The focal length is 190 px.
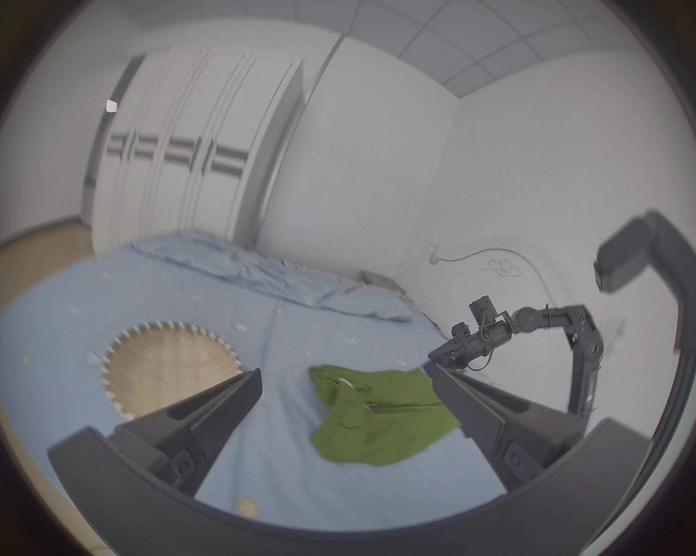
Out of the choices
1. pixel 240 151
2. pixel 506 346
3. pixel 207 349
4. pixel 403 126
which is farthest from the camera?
pixel 403 126

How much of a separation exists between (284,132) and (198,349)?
1846mm

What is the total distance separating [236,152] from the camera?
1.010m

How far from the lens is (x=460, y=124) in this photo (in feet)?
4.750

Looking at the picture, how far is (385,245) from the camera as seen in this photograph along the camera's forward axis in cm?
201.6

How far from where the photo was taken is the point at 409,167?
5.807 ft

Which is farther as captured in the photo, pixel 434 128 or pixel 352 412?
pixel 434 128

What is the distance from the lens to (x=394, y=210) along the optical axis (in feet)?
6.266

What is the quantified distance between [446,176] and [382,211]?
0.744 m

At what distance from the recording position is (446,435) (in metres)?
0.401

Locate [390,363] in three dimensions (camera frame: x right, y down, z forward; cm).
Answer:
(16.3, 32.4, 66.9)

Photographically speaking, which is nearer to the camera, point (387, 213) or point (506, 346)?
point (506, 346)

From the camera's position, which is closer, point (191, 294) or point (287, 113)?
point (191, 294)

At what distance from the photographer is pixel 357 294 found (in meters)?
1.073

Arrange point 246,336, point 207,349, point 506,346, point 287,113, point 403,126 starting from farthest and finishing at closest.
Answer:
point 403,126 → point 287,113 → point 506,346 → point 246,336 → point 207,349

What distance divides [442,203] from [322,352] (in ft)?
5.457

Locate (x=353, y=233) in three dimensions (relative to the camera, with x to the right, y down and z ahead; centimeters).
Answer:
(6.0, -46.6, 190.3)

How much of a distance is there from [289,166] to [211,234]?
3.105ft

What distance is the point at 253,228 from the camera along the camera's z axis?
1659 millimetres

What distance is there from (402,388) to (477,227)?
1193 mm

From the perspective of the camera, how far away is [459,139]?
1.456 meters

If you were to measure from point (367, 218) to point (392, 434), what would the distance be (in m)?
1.820

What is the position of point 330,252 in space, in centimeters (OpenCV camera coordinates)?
(-17.8, -26.5, 191.7)
